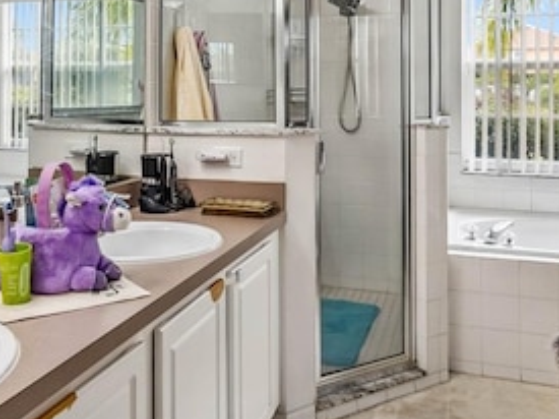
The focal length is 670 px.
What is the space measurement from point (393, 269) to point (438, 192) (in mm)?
420

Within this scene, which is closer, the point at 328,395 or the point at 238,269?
the point at 238,269

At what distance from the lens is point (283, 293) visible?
266 centimetres

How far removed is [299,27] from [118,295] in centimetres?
168

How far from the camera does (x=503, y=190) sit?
425 centimetres

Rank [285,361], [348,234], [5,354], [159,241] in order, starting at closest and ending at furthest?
1. [5,354]
2. [159,241]
3. [285,361]
4. [348,234]

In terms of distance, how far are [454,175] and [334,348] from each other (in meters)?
1.76

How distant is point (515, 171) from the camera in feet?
13.9

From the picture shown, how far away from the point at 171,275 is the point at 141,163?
114cm

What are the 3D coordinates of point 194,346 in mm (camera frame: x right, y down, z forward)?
(-216, 337, 1672)

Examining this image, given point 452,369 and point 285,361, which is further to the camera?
point 452,369

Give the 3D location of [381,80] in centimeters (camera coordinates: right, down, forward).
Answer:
(48, -62, 320)

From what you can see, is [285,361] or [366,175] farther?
[366,175]

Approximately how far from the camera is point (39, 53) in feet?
6.54

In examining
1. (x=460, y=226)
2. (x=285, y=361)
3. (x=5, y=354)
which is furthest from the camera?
(x=460, y=226)

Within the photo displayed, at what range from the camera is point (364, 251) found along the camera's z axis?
325 cm

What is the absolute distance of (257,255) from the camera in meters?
2.25

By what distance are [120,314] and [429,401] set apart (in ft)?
6.80

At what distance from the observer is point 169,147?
2.69m

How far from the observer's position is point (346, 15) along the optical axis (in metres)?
3.10

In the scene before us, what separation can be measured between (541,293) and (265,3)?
1846mm

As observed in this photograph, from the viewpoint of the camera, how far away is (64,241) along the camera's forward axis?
55.7 inches

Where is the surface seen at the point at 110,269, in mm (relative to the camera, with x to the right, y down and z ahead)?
(-388, 135, 1514)
